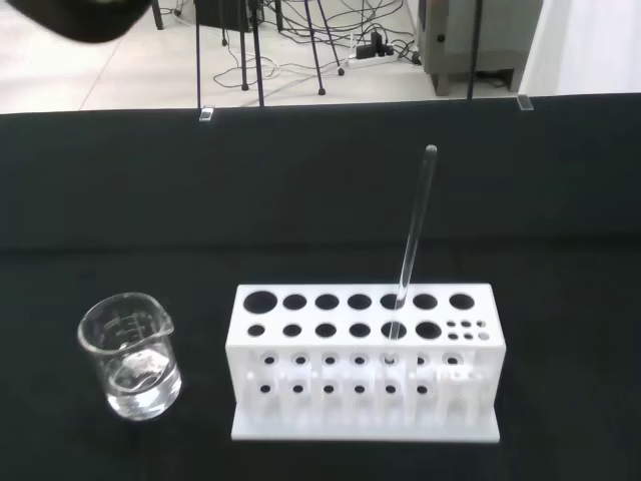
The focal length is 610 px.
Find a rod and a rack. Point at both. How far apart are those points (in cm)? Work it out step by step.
Rod: pixel (413, 229), depth ≈ 47.2 cm
Rack: pixel (366, 366), depth ≈ 51.3 cm
Gap across the image ≈ 11.9 cm
Depth gap = 51.3 - 47.2 = 4.1 cm
Distance = √(gap across the image² + depth gap²) = √(11.9² + 4.1²) = 12.6 cm
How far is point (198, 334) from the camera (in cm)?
62.9
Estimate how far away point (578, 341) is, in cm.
60.5
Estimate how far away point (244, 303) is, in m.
0.544
